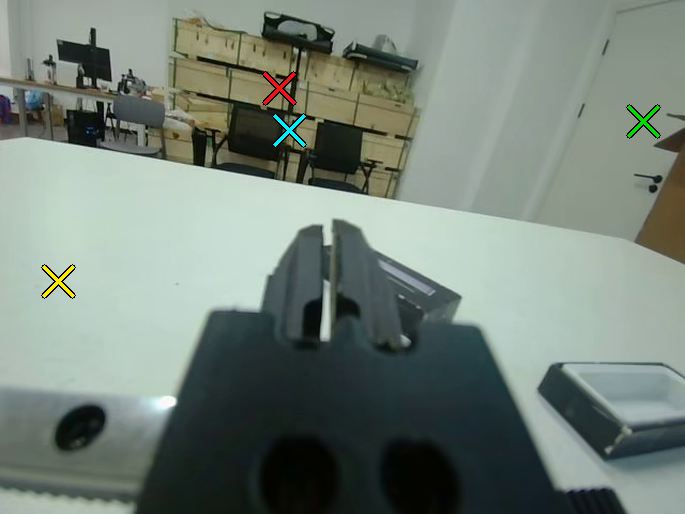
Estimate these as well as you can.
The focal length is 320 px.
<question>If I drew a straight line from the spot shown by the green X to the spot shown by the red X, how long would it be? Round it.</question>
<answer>2.6 m</answer>
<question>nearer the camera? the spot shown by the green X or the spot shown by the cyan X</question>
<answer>the spot shown by the green X</answer>
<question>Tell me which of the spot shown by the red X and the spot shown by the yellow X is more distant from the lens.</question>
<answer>the spot shown by the red X</answer>
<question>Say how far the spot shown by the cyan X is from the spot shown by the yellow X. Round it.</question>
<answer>2.9 m</answer>
